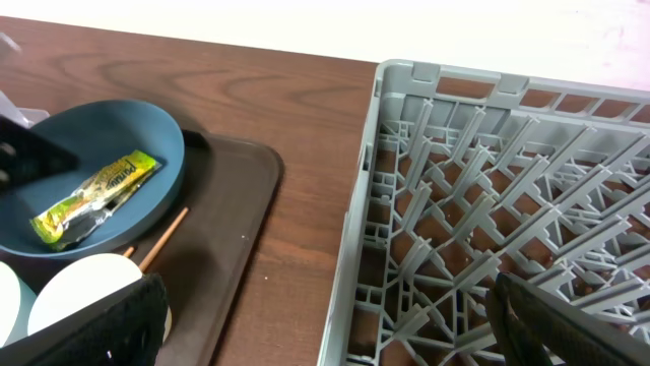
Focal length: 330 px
With respect to the TCP, which is closer, the blue bowl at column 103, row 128 or the snack wrapper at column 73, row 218?
The snack wrapper
